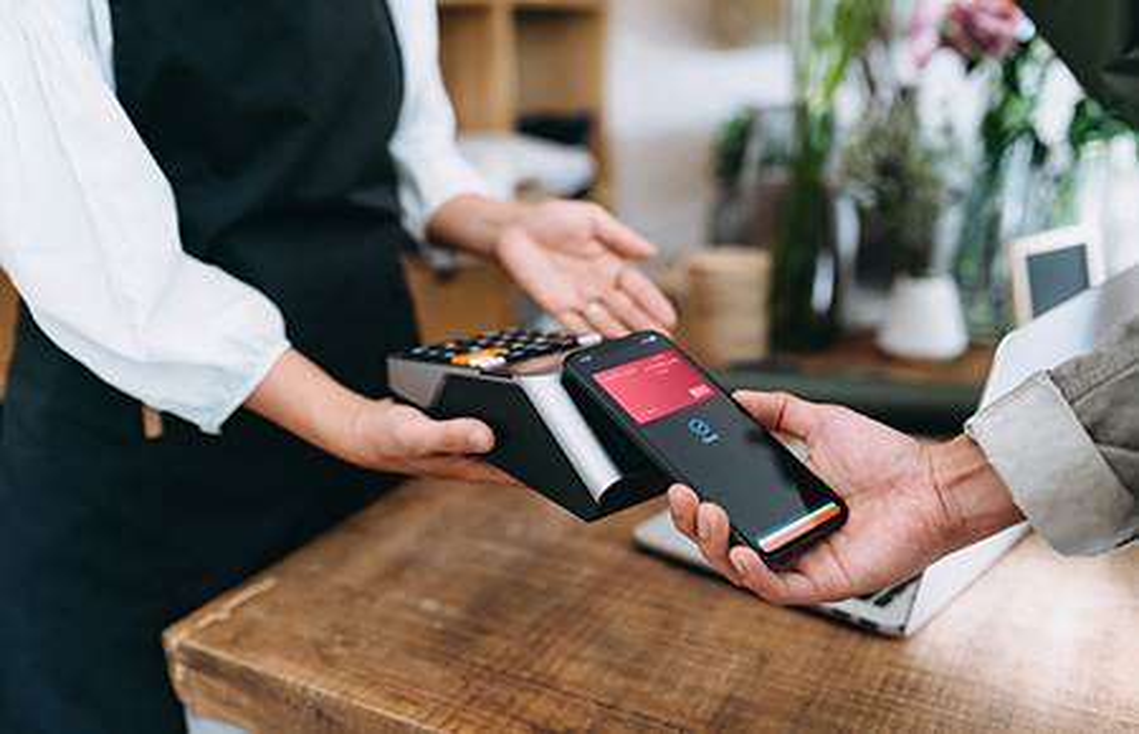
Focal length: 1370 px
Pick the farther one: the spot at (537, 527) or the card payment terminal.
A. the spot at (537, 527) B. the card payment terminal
A.
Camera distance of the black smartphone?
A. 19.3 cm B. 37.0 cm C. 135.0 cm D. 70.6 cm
D.
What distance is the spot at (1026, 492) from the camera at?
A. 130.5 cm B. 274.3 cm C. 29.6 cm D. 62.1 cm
D.
